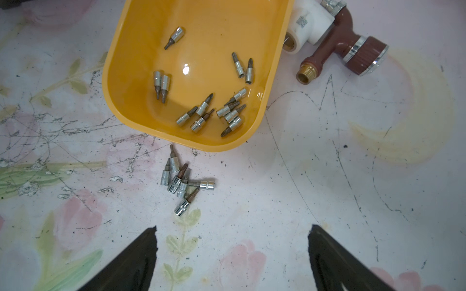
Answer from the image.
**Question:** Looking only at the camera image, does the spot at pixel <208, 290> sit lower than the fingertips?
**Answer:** Yes.

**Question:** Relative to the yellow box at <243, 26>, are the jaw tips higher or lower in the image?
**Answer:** In the image, the jaw tips appear lower than the yellow box at <243, 26>.

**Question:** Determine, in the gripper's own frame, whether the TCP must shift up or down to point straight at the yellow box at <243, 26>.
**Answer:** It's up in the gripper's frame.

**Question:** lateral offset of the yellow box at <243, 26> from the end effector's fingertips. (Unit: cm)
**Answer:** 1.6 cm right or so.

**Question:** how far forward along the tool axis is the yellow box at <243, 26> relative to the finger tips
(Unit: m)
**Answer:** Around 0.209 m forward.

